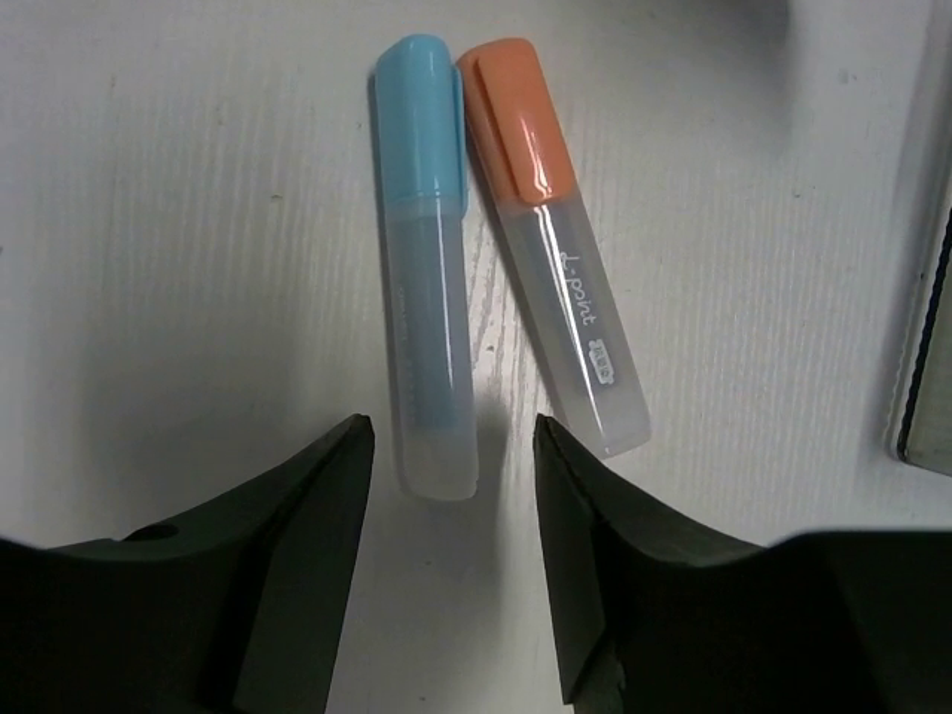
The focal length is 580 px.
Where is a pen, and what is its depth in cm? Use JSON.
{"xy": [418, 89], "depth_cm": 14.3}
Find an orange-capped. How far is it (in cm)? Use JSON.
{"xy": [510, 112], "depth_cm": 14.9}
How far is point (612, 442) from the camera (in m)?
0.16
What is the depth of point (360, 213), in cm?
16.0
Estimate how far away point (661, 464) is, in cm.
17.9
